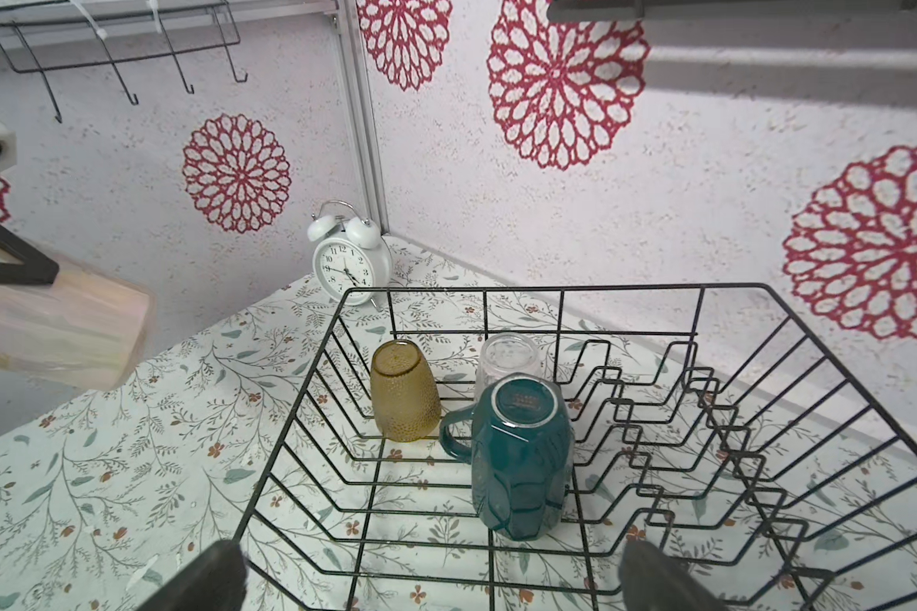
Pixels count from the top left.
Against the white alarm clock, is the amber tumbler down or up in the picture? Down.
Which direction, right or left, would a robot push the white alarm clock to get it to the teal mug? Right.
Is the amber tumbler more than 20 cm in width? No.
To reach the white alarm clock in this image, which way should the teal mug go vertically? Up.
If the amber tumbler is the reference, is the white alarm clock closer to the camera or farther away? Farther.
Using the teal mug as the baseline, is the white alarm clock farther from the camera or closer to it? Farther.
